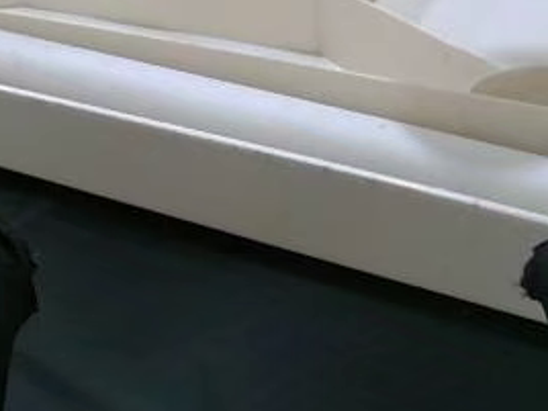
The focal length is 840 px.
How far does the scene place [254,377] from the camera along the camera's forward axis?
0.664 feet

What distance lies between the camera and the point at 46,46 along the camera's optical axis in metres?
0.288

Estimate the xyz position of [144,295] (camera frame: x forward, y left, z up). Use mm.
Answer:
(228, 35, -24)

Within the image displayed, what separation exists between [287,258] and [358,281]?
0.074 feet

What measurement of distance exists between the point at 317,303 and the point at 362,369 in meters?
0.026

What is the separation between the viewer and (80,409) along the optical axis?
0.195 metres

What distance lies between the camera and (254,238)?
24.5 centimetres

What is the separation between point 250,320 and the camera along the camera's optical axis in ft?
0.718

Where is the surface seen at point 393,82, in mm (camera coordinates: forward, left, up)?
(254, -36, 37)

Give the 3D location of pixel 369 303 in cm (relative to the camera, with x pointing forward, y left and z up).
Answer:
(22.3, -2.5, -2.6)

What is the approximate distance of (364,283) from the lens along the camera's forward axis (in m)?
0.231

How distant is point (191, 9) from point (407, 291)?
184 millimetres

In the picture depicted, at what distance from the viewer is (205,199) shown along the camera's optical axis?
247mm

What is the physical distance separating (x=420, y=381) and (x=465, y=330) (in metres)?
0.022

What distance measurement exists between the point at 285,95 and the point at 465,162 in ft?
0.220

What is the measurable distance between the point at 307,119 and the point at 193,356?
7.9 centimetres

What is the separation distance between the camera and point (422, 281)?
0.224 metres

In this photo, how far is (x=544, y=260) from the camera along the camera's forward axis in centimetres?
10.6
